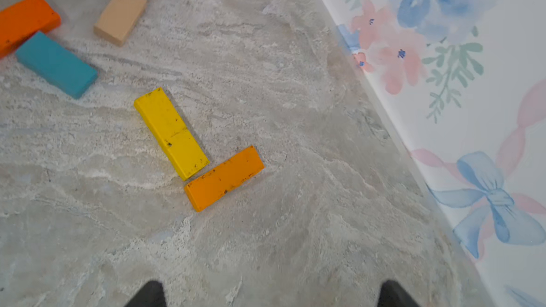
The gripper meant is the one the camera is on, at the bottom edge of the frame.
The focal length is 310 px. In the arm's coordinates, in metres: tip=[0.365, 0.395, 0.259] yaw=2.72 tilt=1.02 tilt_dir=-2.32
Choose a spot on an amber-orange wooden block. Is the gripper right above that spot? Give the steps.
Amber-orange wooden block: at (224, 178)
Going straight down, the gripper lands at: (155, 292)
Error right in the image ≈ 0.049 m
Error up in the image ≈ 0.100 m
Image right, in the arm's axes = (cos(yaw), sin(yaw)) = (cos(2.72), sin(2.72)) = (-0.912, 0.409)
Image up, in the arm's axes = (-sin(yaw), cos(yaw)) = (-0.409, -0.912)
Move = error right × image right + error up × image up = 0.049 × (-0.912, 0.409) + 0.100 × (-0.409, -0.912) = (-0.086, -0.071) m
New position = tip + move = (0.365, 0.395) + (-0.086, -0.071) = (0.279, 0.324) m
Length of the move = √((-0.086)² + (-0.071)²) = 0.112 m
Lined up (within 0.02 m)? 0.112 ≥ 0.02, so no
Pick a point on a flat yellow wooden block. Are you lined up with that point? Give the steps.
Flat yellow wooden block: at (171, 133)
Going straight down, the gripper lands at: (155, 292)
Error right in the image ≈ -0.011 m (measured in the arm's xy plane; from this camera angle, the point appears right of the landing spot)
Error up in the image ≈ 0.133 m
Image right, in the arm's axes = (cos(yaw), sin(yaw)) = (cos(2.72), sin(2.72)) = (-0.912, 0.409)
Image up, in the arm's axes = (-sin(yaw), cos(yaw)) = (-0.409, -0.912)
Move = error right × image right + error up × image up = -0.011 × (-0.912, 0.409) + 0.133 × (-0.409, -0.912) = (-0.044, -0.126) m
New position = tip + move = (0.365, 0.395) + (-0.044, -0.126) = (0.321, 0.269) m
Length of the move = √((-0.044)² + (-0.126)²) = 0.133 m
Lined up (within 0.02 m)? 0.133 ≥ 0.02, so no
